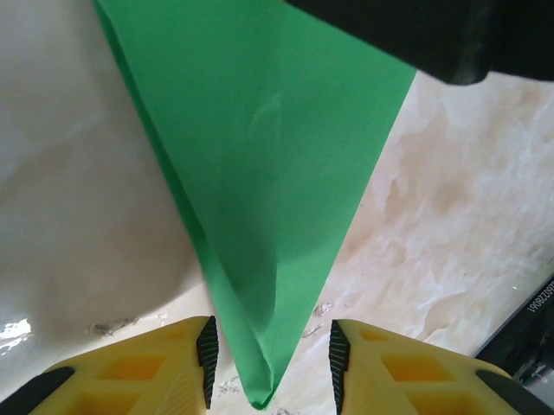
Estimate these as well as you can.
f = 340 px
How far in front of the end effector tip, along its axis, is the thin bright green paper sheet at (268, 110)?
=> approx. 0.032 m
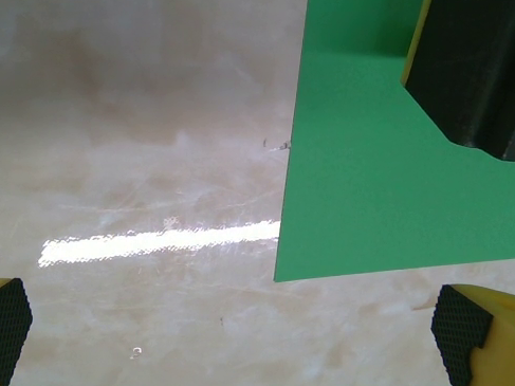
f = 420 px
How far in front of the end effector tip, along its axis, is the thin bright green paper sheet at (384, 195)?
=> approx. 0.098 m
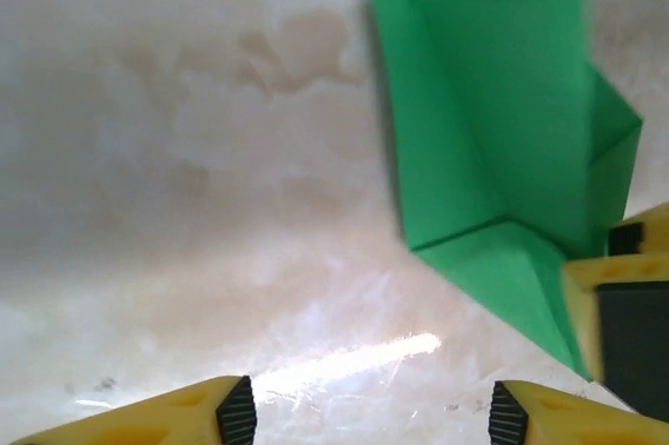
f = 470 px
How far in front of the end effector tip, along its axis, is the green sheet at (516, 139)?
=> approx. 0.096 m
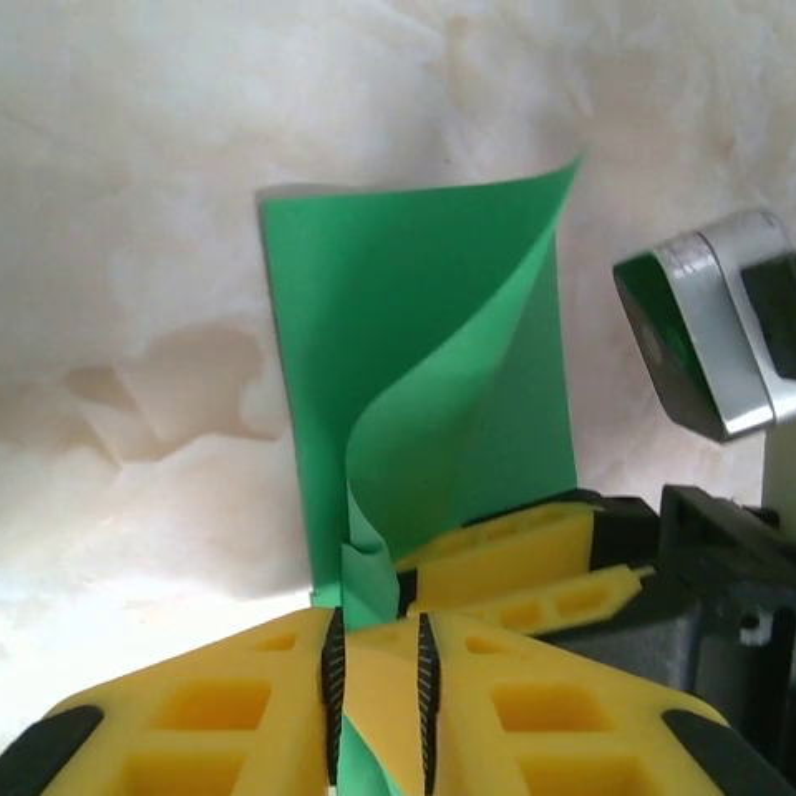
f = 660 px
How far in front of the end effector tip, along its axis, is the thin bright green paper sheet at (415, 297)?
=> approx. 0.090 m
